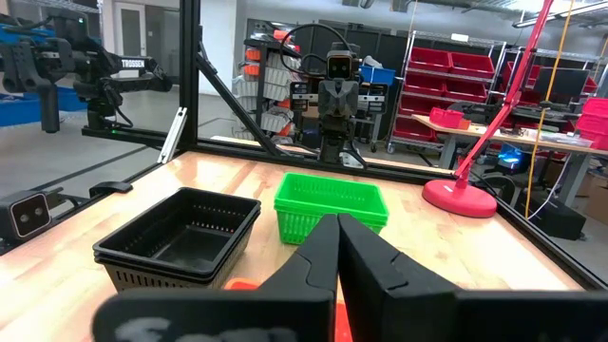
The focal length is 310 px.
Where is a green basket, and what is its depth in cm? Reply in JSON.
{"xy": [355, 196], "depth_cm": 49.4}
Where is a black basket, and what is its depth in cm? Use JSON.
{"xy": [176, 248], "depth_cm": 37.4}
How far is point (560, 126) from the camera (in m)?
2.928
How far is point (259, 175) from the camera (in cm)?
66.5
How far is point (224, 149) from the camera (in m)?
0.764
